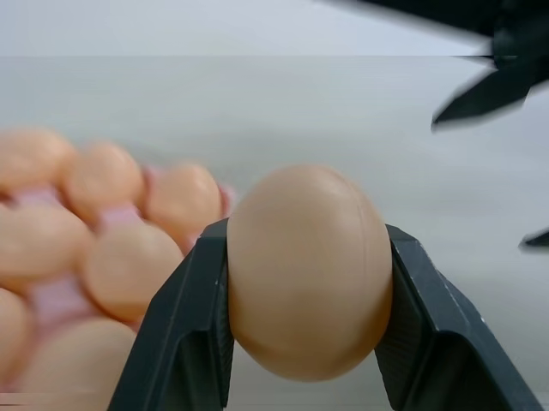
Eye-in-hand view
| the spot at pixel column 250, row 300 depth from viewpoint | 2.7 in |
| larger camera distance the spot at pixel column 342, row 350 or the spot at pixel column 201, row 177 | the spot at pixel column 201, row 177 |
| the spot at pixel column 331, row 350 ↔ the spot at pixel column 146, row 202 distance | 5.4 in |
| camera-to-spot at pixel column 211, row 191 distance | 6.7 in |
